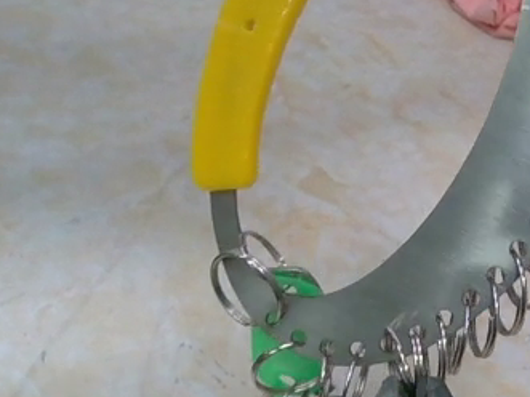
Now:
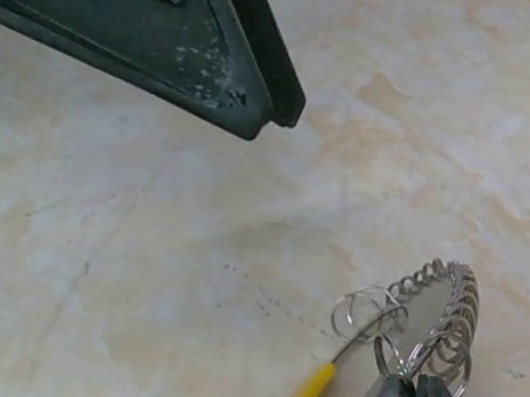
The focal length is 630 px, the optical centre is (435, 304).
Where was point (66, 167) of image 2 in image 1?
[21, 265]
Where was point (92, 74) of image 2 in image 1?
[44, 182]
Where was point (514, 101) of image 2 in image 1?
[443, 183]
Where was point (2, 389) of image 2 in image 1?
out of view
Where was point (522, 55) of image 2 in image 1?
[446, 144]
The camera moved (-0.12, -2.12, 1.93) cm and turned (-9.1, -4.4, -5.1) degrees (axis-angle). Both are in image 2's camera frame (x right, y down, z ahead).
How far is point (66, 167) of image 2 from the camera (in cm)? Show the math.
Match in image 1: (21, 265)
Lens distortion: too large to triangulate
Estimated depth: about 30.0 cm
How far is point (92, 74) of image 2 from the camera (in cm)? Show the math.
Match in image 1: (44, 182)
Lens distortion: small
Corrected for the turn = (44, 182) rotated by (9.1, 4.4, 5.1) degrees = (108, 49)
Shift in y = 49 - 74 = -25 px
Pixels from centre = 49 - 304 = -255 px
Depth = (focal length * move down - pixels from centre * move ahead) / shift = (630 * (-2.12) - (-255) * 1.93) / (-25) = (-1335.6 - (-492.15)) / (-25) = -843.45 / (-25) = 33.7 cm
